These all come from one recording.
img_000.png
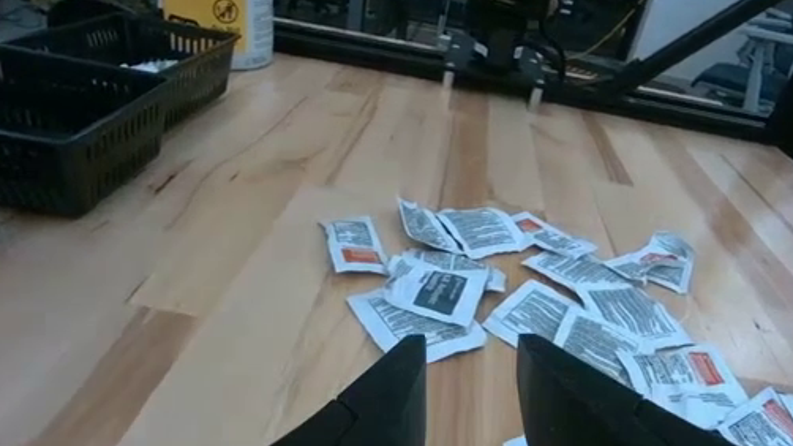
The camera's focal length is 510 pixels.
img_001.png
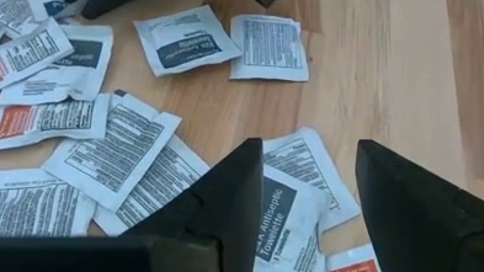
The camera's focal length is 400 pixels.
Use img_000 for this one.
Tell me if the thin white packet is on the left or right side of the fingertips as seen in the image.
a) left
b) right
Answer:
b
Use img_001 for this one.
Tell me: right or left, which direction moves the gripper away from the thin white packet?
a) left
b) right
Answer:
b
